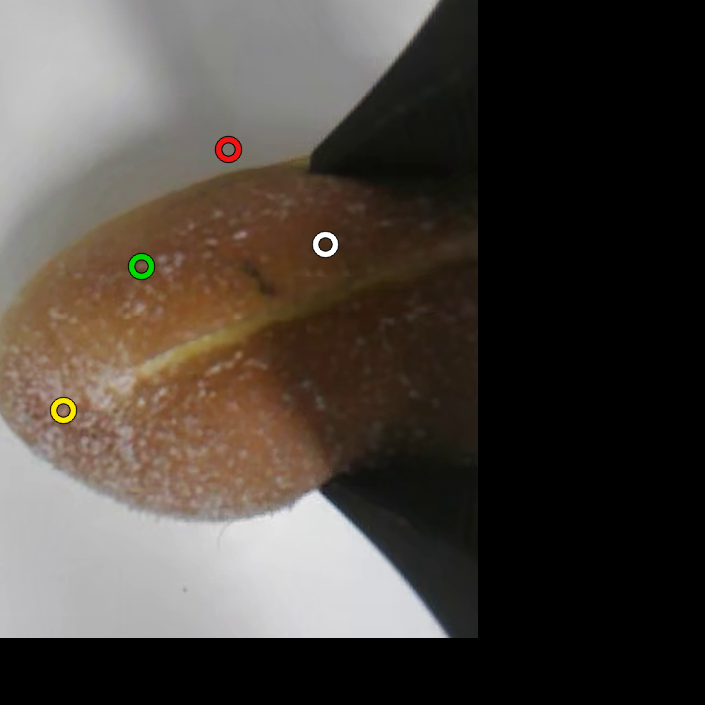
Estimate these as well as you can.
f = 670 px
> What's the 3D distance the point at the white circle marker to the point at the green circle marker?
About 27 mm
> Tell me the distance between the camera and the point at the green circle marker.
About 99 mm
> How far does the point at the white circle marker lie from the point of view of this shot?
About 98 mm
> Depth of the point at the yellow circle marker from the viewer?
About 101 mm
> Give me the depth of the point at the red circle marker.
About 151 mm
